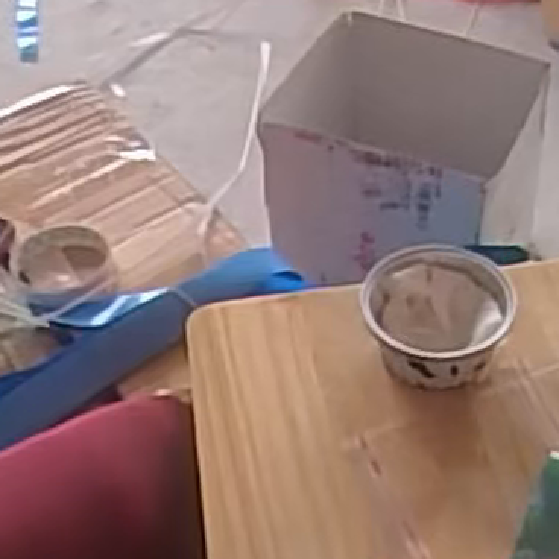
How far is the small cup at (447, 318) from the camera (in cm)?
67.0
